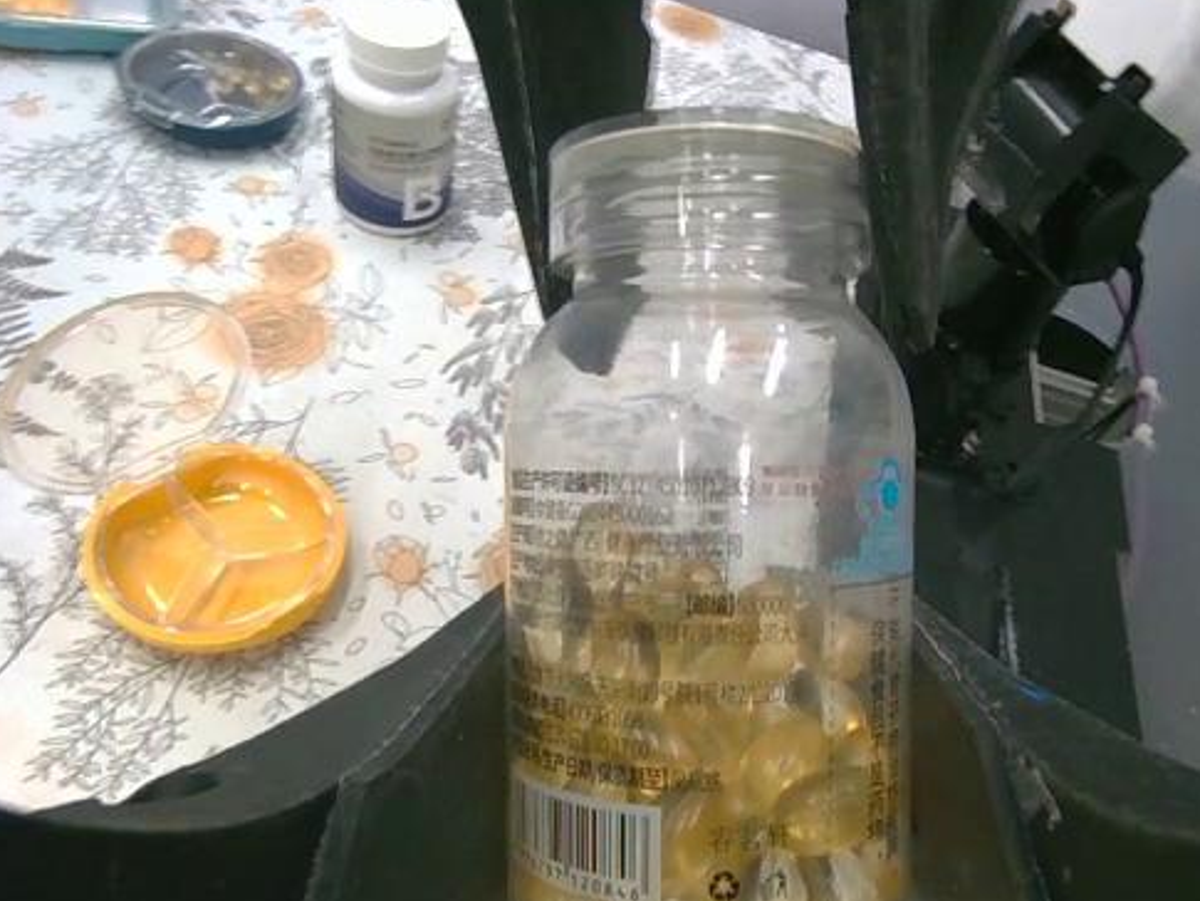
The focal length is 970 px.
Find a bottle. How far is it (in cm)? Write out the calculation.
Position in the image: (708, 444)
Edge pixels: (510, 556), (911, 556)
Size in the image = 911 − 510 = 401 px
Real size ≈ 4.6 cm
Depth = focal length × real size ÷ size in the image = 970 × 4.6 ÷ 401 = 11.1 cm
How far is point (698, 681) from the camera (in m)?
0.100
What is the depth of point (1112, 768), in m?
0.080
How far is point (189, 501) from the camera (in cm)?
30.8
